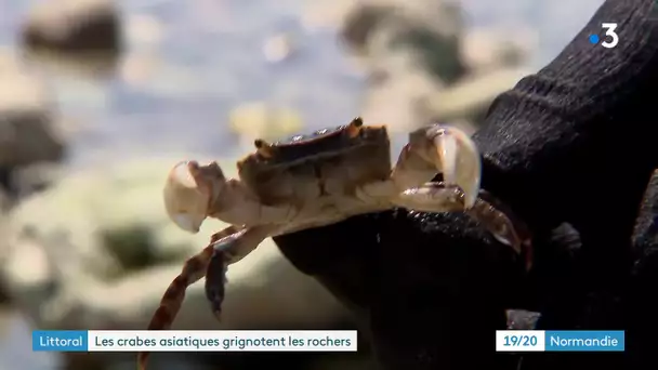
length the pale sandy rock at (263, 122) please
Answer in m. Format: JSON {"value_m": 0.11}
